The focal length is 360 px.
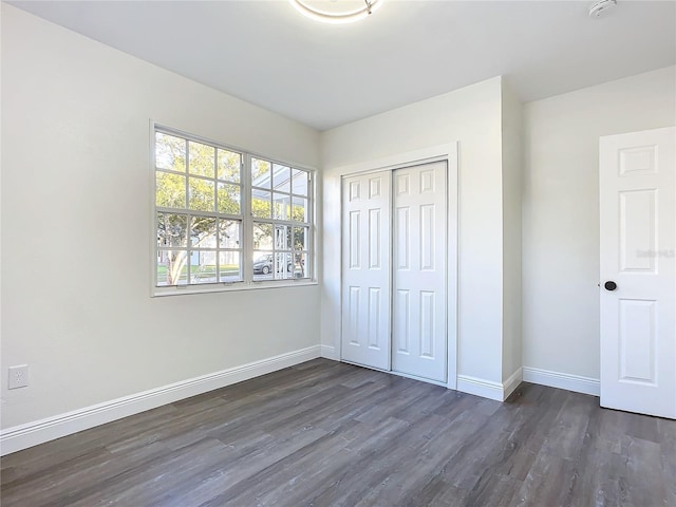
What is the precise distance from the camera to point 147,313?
2.67m

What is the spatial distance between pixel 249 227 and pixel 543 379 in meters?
3.05

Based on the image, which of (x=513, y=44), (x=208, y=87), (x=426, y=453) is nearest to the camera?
(x=426, y=453)

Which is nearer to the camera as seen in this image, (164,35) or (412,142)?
(164,35)

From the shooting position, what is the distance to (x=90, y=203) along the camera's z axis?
241 cm

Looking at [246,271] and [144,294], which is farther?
[246,271]

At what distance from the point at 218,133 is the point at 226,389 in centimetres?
225

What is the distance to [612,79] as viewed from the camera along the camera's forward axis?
2920mm

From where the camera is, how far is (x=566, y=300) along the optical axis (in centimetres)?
314

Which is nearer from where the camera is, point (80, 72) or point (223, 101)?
point (80, 72)

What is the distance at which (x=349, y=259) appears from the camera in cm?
393

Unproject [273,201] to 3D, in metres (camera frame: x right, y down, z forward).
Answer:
(-0.67, -0.54, 3.69)

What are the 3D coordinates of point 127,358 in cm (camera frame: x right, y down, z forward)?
(-151, 76, 255)

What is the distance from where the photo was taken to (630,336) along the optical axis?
8.72 feet

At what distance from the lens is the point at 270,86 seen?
10.0ft

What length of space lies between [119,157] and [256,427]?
2.13 m

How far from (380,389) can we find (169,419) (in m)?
1.69

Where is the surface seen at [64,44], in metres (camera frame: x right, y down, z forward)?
(-1.77, -1.35, 2.31)

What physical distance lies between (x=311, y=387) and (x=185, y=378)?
1.06m

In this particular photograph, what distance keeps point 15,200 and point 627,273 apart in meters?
4.14

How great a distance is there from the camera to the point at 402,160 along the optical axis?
3441 mm

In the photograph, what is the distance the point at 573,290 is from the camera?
3109mm

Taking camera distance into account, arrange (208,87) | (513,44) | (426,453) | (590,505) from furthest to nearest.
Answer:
(208,87) → (513,44) → (426,453) → (590,505)
